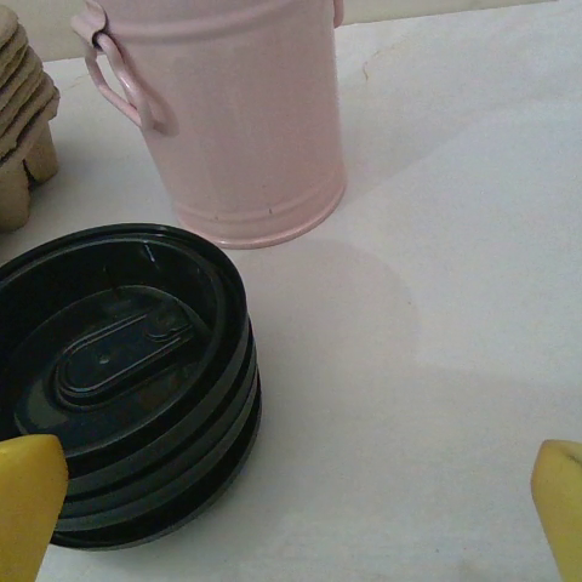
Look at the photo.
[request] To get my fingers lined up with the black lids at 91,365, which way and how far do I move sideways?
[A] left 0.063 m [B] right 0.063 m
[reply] [A] left 0.063 m
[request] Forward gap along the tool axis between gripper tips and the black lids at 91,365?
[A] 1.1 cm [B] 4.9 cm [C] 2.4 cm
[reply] [B] 4.9 cm
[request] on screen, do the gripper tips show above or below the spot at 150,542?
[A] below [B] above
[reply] [B] above
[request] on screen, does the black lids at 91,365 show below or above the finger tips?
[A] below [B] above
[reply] [B] above
